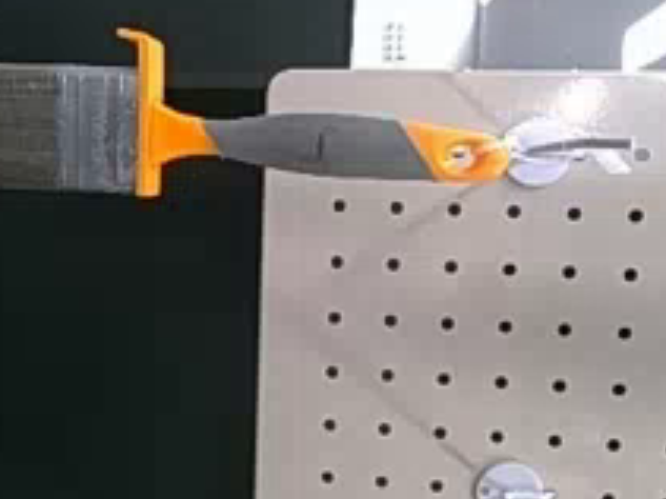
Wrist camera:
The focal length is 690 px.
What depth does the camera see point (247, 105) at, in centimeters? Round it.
36 cm.
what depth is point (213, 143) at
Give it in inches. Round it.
11 in.
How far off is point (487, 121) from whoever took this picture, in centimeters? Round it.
35 cm.
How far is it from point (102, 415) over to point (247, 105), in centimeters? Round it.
20 cm.
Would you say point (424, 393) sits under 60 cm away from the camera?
Yes.
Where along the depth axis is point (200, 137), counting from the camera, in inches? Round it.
11 in.
